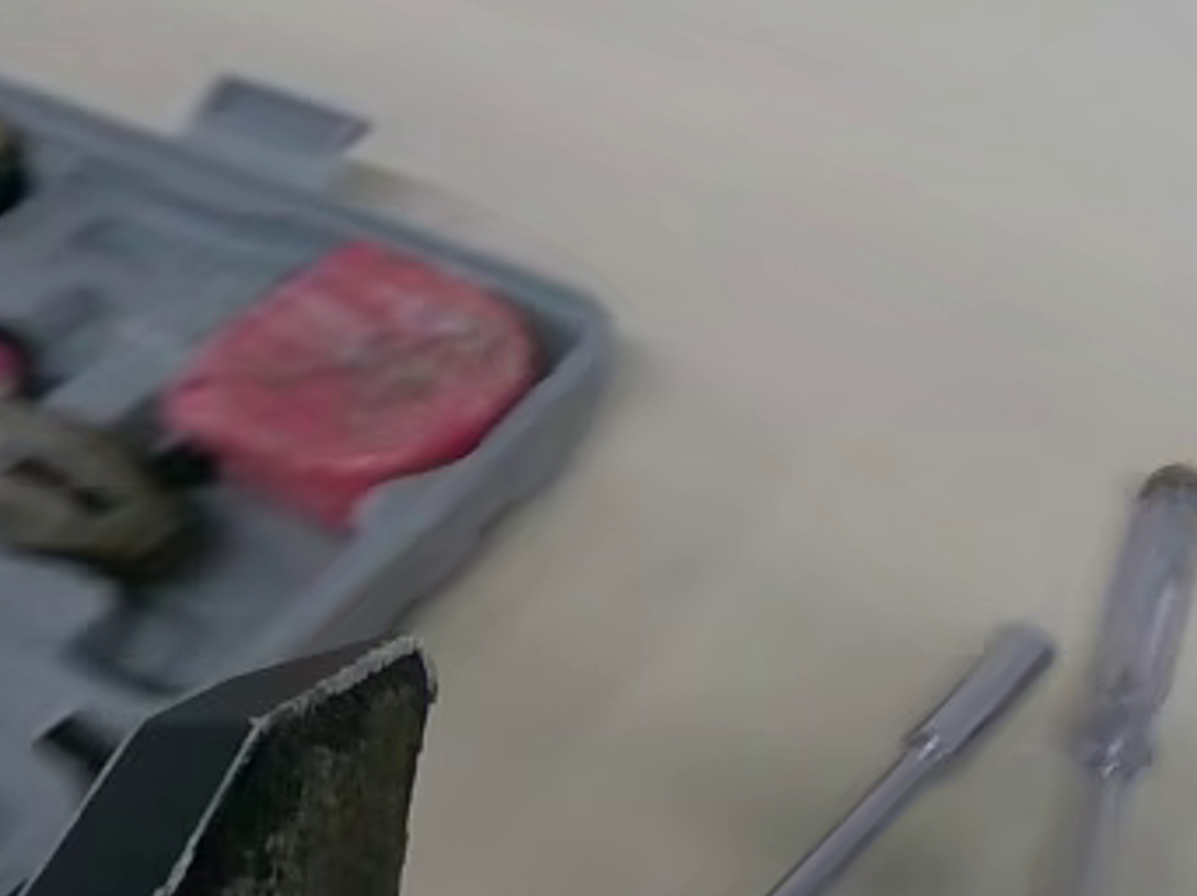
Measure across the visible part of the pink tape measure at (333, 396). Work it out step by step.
True size ≈ 5.9 cm
Endpoints: (227, 471), (488, 288)
Apparent size = √((488 - 227)² + (471 - 288)²) = 319 px
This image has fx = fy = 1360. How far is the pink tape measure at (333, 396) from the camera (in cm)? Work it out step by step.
Depth = focal length · true size / apparent size = 1360 · 5.9 / 319 = 25.2 cm
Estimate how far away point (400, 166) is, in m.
0.328
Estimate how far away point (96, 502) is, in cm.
22.2
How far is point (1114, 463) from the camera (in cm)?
26.6
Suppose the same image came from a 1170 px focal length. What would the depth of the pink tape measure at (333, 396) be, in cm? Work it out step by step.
Depth = focal length · true size / apparent size = 1170 · 5.9 / 319 = 21.6 cm
